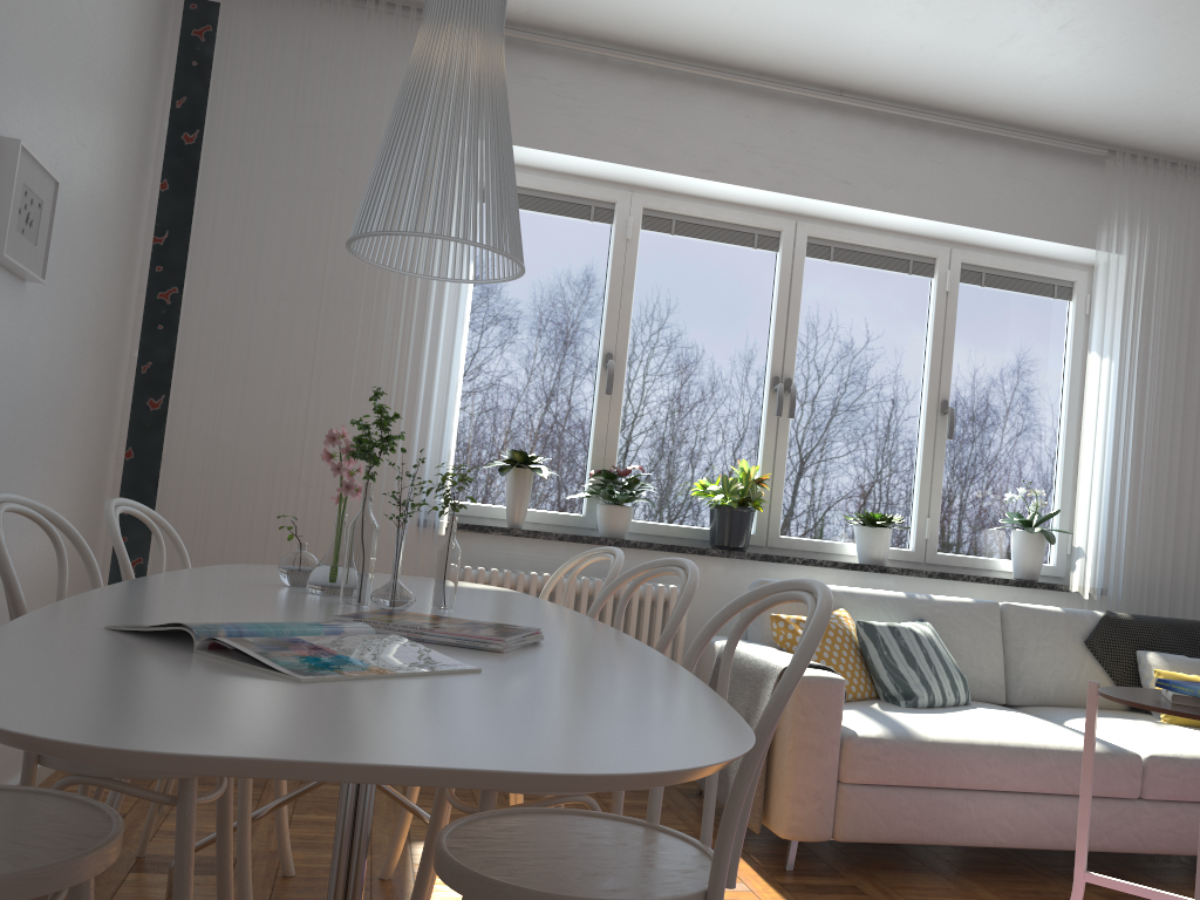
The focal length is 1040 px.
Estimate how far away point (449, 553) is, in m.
2.044
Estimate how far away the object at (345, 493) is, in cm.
214.8
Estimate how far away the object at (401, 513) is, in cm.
194.2
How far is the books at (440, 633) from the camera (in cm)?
159.7
